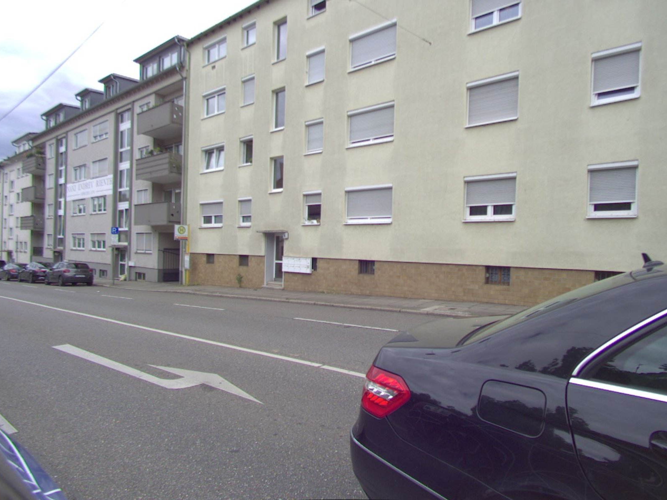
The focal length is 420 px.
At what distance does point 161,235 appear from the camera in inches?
1037

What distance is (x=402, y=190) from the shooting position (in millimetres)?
14499

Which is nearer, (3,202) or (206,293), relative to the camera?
(206,293)

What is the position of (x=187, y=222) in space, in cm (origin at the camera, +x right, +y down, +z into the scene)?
(-824, -150, 2385)

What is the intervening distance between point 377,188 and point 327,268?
152 inches

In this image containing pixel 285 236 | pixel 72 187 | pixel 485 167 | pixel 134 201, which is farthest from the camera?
pixel 72 187

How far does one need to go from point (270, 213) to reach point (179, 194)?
10.7m

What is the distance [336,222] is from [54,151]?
35369 millimetres

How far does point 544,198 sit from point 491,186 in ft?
5.37

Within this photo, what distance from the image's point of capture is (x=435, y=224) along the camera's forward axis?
44.7 ft

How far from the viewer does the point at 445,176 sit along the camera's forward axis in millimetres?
13422

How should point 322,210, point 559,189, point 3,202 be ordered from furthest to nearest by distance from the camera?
point 3,202
point 322,210
point 559,189

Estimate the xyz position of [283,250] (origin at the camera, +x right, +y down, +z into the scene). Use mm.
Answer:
(-2205, 29, 18410)

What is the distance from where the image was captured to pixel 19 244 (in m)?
46.3

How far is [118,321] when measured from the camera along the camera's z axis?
32.0ft

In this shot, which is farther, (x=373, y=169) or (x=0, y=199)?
(x=0, y=199)

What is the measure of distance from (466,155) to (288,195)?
26.9ft

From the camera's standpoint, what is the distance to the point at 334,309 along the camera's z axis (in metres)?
12.8

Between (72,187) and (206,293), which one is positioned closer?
(206,293)

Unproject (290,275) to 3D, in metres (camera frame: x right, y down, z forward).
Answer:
(-1.86, 1.06, 18.24)

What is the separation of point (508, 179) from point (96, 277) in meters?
31.1

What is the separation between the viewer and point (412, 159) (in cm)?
1427

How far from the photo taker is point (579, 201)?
35.6ft
